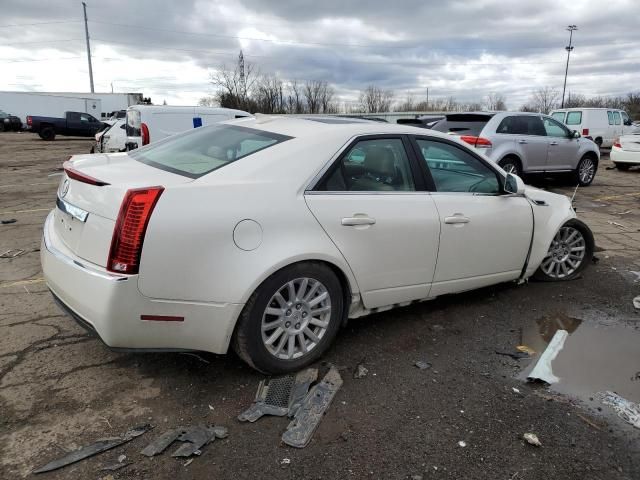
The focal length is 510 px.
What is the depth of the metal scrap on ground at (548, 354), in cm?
350.9
